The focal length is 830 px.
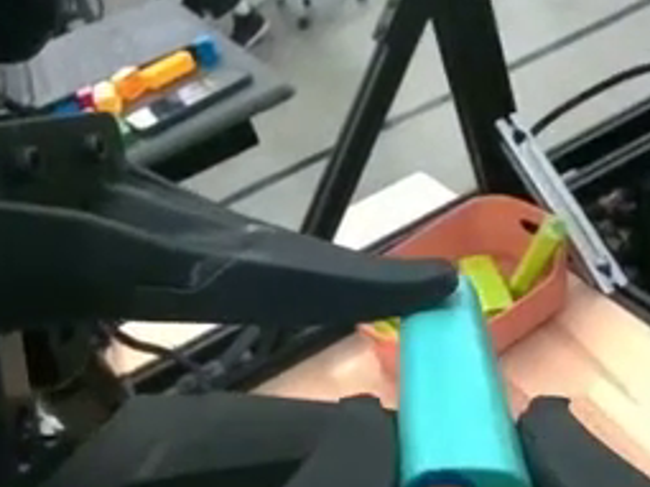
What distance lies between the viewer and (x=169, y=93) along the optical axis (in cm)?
108.4

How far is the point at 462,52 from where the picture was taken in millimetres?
600

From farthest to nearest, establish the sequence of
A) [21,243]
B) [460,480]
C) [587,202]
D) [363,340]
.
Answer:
[587,202] > [363,340] > [21,243] > [460,480]

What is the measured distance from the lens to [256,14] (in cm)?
342.7

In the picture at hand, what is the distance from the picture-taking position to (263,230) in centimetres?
14.7

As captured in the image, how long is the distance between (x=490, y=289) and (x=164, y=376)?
26.0cm

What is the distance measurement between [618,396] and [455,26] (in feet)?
0.918

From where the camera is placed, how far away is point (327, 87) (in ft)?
9.970

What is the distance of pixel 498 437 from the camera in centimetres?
8.8

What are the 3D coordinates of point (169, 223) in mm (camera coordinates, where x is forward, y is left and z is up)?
(152, 28, 3)

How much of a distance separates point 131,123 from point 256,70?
16.8 centimetres

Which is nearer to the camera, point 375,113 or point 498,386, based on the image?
point 498,386

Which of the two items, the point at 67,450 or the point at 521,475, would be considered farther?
the point at 67,450

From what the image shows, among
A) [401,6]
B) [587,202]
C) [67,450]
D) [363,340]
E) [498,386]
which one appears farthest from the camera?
[587,202]

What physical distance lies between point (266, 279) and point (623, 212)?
2.059ft

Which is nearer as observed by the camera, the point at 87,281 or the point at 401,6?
the point at 87,281

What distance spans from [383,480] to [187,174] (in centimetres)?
91.9

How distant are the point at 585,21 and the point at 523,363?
268.9 centimetres

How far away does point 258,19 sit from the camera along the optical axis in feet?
11.275

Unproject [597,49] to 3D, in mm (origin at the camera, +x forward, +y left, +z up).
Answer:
(2740, -916, 647)

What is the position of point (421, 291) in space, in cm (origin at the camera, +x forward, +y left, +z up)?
(13.3, -1.6, -0.8)

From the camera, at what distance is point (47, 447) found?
153 millimetres

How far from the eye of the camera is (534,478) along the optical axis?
8.4 centimetres
